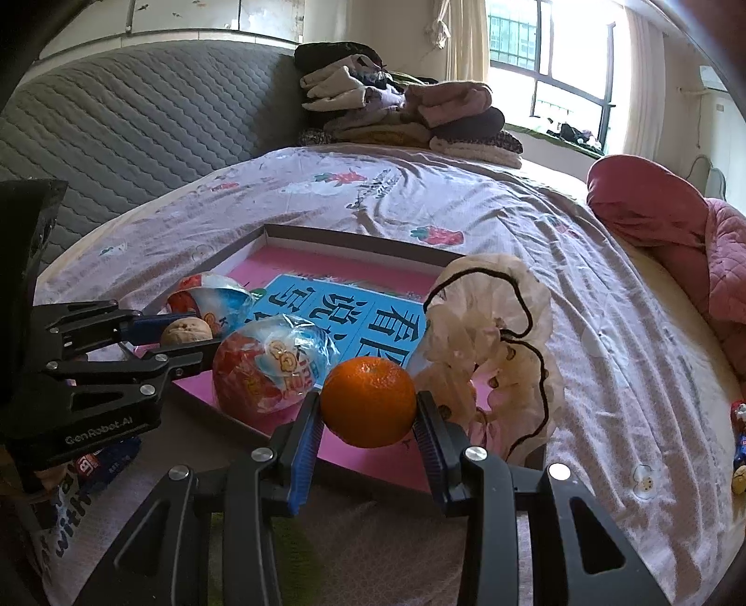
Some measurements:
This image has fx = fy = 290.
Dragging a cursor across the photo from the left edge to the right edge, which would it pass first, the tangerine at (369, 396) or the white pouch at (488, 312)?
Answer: the tangerine
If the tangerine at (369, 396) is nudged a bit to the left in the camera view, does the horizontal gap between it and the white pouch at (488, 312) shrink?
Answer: no
